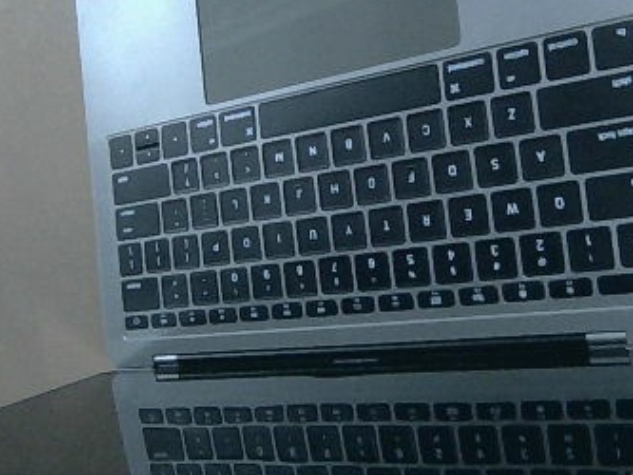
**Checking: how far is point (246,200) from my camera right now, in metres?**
0.414 m

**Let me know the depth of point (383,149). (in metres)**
0.373 m

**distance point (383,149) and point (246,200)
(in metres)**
0.076 m

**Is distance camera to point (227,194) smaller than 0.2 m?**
no

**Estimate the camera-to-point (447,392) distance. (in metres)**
0.318 m

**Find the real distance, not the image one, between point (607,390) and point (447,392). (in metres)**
0.058 m

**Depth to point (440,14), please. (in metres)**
0.357 m

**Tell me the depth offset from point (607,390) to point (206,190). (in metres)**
0.144 m

